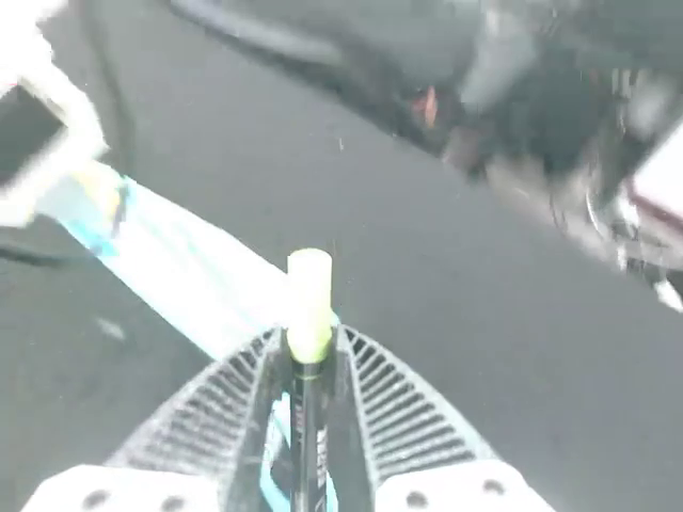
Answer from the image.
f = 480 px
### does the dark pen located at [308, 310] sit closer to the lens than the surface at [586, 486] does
yes

